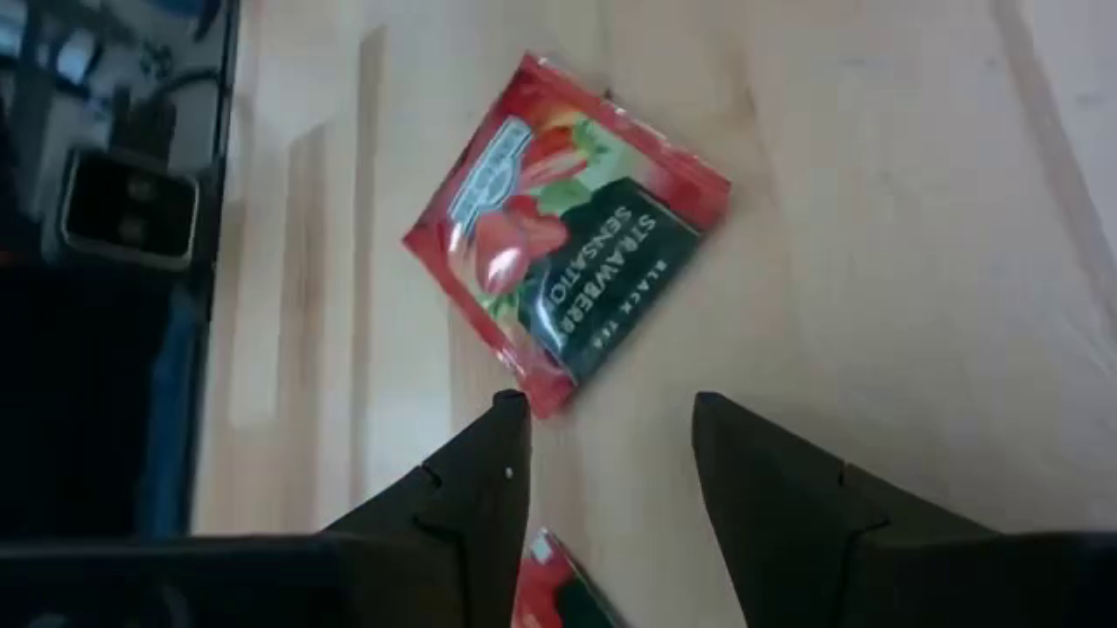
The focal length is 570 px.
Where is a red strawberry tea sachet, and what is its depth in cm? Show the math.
Position in the image: (576, 208)
Opposite edges: (480, 334), (635, 121)
Apparent span = √((635 − 480)² + (334 − 121)²) = 263 px
Real span ≈ 6.3 cm
Distance from the camera = focal length × real span / apparent span = 570 × 6.3 / 263 = 13.7 cm
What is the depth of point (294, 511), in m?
0.181
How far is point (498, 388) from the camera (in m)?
0.142
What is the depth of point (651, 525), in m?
0.113
